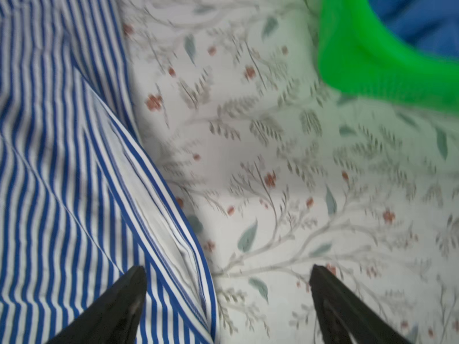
quick one: does the green basket at pixel [369, 65] move right or left to get to the striped cloth at pixel [67, 213]? left
Say right or left: where are the gripper jaws relative to the blue cloth at pixel [436, 27] in the photo? left
In the image, should the striped cloth at pixel [67, 213] move up or down to reach the blue cloth at pixel [436, 27]? up
Down or up in the image: which way moves the gripper away from the green basket at pixel [369, 65]? down
